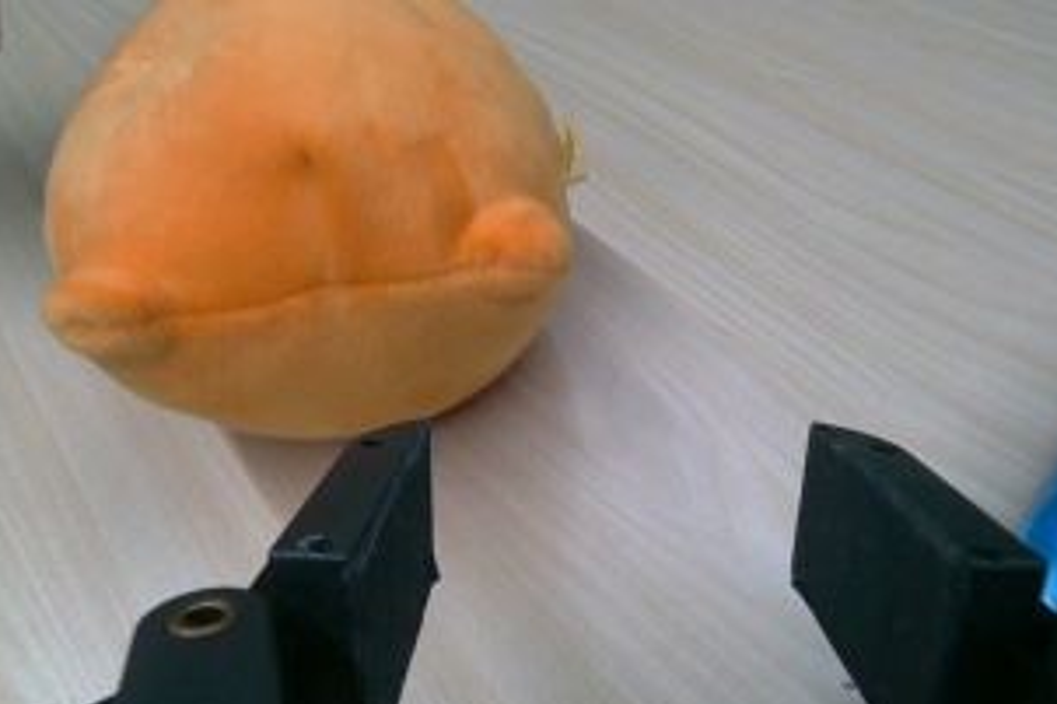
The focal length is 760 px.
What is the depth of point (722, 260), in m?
0.26
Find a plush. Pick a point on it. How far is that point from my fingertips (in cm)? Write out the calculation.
Where the fingertips would meet: pixel (601, 464), depth: about 11.2 cm
Plush: pixel (313, 246), depth: about 15.5 cm
Ahead = object depth - fingertip depth = 15.5 - 11.2 = 4.3 cm
Right of the fingertips: about -5.5 cm
Down from the fingertips: about -4.2 cm
Total distance = sqrt(ahead^2 + right^2 + down^2) = sqrt(4.3^2 + (-5.5)^2 + (-4.2)^2) = 8.1 cm
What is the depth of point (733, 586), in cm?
18.8
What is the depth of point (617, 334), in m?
0.24
